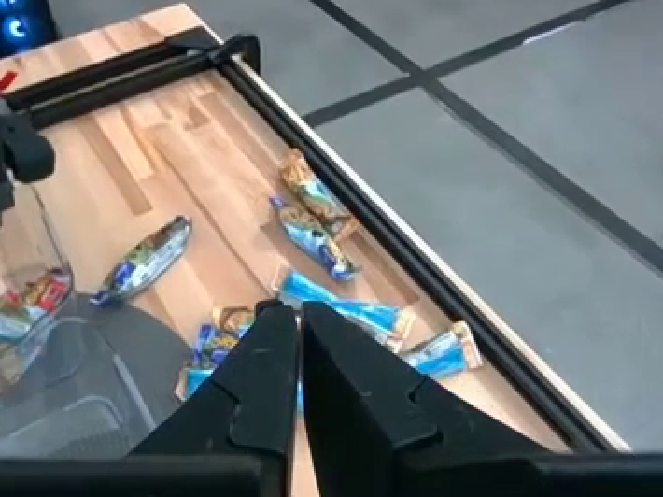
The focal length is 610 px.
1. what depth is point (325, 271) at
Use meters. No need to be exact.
0.63 meters.
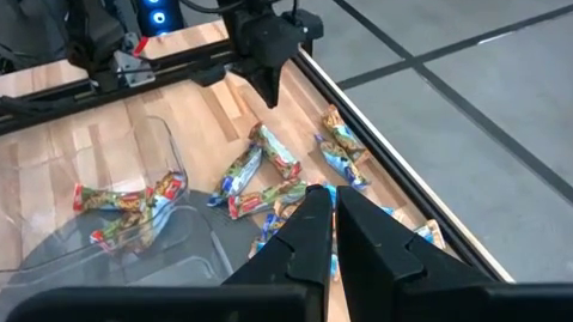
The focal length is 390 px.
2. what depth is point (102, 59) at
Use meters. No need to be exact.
0.69 meters.
